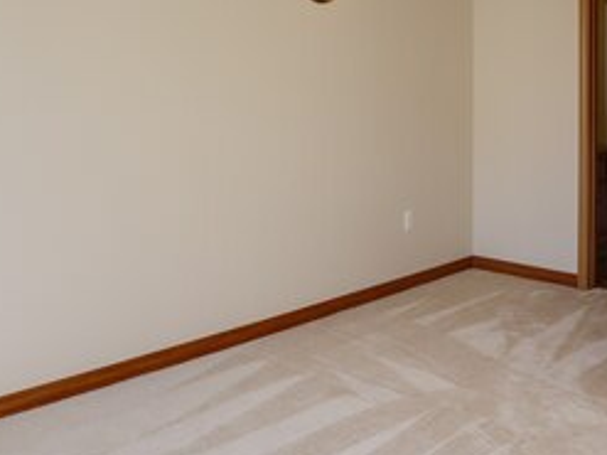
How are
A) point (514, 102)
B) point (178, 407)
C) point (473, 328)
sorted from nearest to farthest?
point (178, 407) → point (473, 328) → point (514, 102)

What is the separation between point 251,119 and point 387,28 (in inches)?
46.7

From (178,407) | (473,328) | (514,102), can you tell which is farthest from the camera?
(514,102)

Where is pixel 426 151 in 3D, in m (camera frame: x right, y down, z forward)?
(0.78, -0.49, 5.32)

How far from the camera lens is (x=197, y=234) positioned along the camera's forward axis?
4094mm

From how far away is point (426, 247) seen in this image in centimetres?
545

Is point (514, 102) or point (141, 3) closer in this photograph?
point (141, 3)

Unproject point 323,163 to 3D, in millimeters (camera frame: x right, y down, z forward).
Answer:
(111, -362, 4661)

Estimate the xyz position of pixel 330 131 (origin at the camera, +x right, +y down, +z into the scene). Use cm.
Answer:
(15, -54, 467)

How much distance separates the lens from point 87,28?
3.53m

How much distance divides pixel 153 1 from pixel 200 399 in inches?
69.6

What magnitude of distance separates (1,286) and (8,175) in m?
0.44

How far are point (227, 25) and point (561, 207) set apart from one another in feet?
8.23

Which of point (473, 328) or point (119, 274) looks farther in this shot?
point (473, 328)

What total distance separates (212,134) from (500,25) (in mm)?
2372

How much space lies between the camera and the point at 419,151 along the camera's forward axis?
5263 mm

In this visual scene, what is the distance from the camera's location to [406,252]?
530cm

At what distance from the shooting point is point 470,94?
18.4ft

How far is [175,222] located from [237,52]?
90cm

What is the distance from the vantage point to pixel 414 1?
16.6ft

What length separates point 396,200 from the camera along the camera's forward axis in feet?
16.9

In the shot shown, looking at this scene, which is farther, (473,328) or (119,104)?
(473,328)

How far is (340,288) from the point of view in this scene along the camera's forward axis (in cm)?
490
